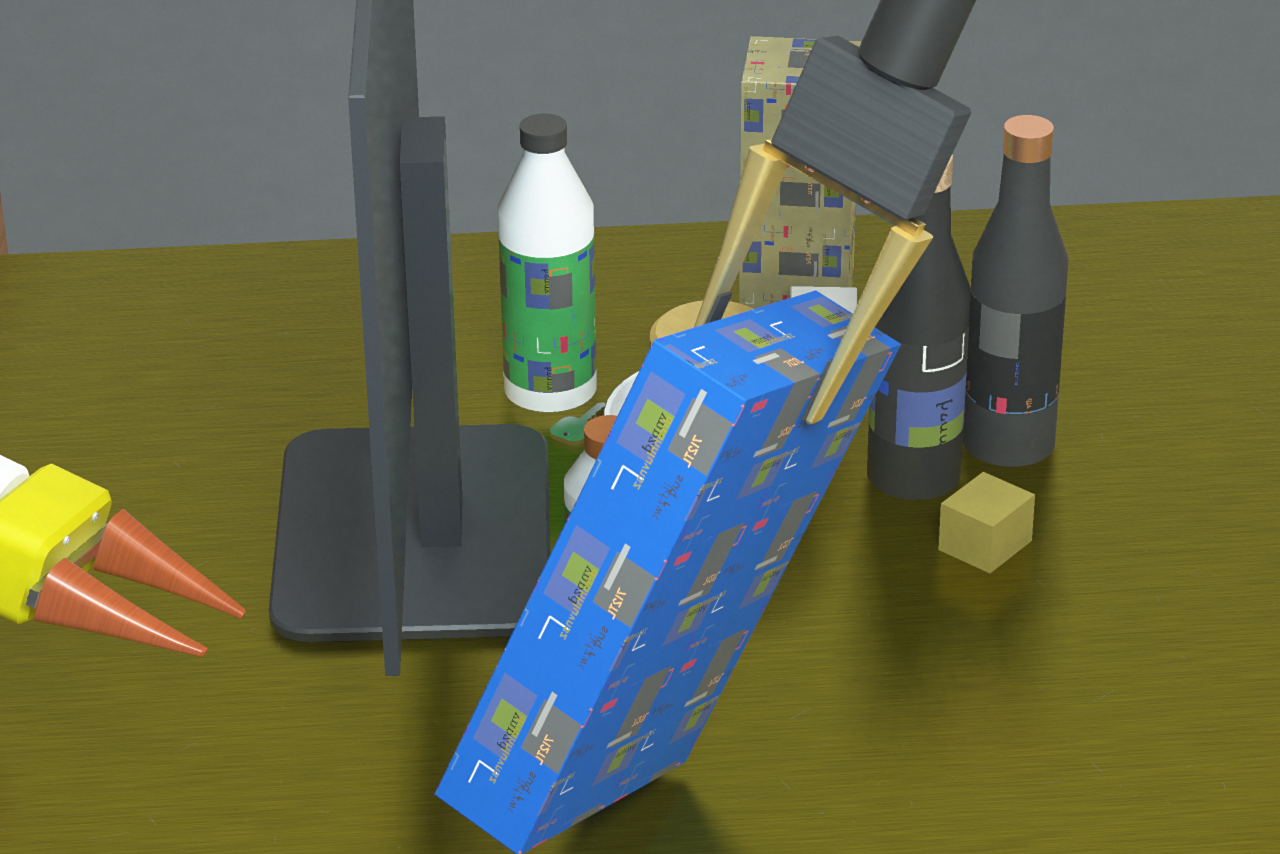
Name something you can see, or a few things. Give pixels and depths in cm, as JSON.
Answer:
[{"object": "monitor", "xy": [408, 351], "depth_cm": 196.8}, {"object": "bottle", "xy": [924, 369], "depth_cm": 203.7}]

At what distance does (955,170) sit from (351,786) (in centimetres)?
221.0

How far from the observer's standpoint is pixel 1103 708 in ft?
6.279

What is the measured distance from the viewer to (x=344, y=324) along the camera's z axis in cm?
227.3

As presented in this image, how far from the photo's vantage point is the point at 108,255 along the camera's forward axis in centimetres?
235.4

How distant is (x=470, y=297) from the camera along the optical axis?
2302 millimetres

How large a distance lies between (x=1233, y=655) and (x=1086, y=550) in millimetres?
131

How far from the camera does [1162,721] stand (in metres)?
1.903

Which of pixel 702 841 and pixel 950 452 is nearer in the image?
pixel 702 841

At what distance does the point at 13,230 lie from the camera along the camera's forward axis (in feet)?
12.604

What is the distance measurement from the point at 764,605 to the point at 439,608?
0.816ft

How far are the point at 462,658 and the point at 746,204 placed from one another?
41.3cm

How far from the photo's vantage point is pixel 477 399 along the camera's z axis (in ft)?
7.194

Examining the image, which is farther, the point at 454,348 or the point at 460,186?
the point at 460,186

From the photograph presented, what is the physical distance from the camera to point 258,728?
74.99 inches

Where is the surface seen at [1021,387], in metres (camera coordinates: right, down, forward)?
(0.241, -0.025, 2.088)

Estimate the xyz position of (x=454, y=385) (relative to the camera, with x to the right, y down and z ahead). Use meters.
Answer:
(-0.111, -0.025, 1.980)

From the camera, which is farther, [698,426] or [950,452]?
[950,452]
